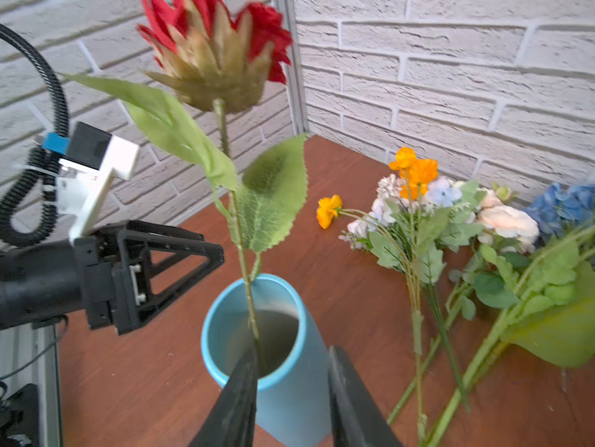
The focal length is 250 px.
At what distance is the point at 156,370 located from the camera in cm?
36.5

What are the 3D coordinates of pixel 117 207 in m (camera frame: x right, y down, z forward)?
(-0.400, -0.034, 0.550)

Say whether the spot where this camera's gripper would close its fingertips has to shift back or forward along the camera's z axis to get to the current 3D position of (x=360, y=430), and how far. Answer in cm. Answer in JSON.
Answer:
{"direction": "back", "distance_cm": 3.6}

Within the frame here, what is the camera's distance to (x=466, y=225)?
14.19 inches

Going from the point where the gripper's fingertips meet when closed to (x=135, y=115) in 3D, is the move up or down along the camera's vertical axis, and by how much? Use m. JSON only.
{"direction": "up", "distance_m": 0.095}

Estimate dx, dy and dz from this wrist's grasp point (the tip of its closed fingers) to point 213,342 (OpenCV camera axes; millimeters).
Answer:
(-55, 24, 70)

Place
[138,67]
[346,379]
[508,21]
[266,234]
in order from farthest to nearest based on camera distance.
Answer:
[138,67], [508,21], [266,234], [346,379]

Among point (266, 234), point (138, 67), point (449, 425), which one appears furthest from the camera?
point (138, 67)

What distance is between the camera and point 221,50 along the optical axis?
0.124 metres

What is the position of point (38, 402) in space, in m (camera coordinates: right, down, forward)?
(-0.373, 0.240, 0.359)

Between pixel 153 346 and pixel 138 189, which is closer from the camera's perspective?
pixel 153 346

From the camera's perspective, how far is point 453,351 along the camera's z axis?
319mm

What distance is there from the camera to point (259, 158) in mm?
183

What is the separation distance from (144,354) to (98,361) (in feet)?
0.250

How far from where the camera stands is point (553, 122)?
0.329m

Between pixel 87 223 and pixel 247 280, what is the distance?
0.435 ft

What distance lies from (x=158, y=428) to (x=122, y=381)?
9.5cm

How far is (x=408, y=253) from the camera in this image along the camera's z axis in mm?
376

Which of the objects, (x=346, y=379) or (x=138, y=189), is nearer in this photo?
(x=346, y=379)

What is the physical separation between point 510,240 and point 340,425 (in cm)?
40.9

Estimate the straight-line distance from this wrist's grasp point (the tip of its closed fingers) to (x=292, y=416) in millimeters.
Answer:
123

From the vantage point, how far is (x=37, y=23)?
1.204 ft

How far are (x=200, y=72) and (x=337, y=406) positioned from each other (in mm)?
150

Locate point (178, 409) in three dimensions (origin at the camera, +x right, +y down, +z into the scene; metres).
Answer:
(-0.156, 0.226, 0.329)

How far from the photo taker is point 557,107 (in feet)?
1.046

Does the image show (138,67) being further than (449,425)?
Yes

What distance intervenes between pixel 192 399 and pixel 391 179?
0.408m
